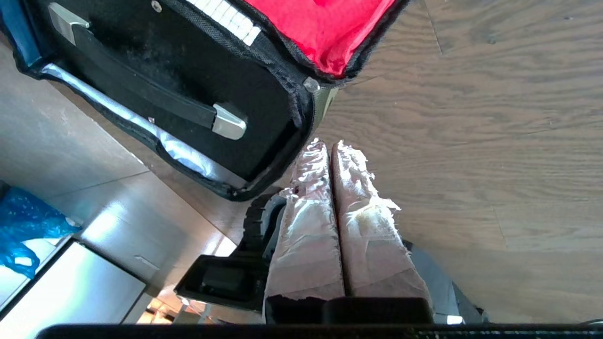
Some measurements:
Of the surface at (x=64, y=270) and the surface at (x=342, y=116), the one farther from the camera is the surface at (x=64, y=270).
The depth of the surface at (x=552, y=147) is 14in.
Between the surface at (x=565, y=146) and the surface at (x=75, y=245), the one that lies farther from the camera is the surface at (x=75, y=245).
The surface at (x=296, y=117) lies at roughly 9in from the camera.
The surface at (x=181, y=84) appears at a camera distance of 11in.
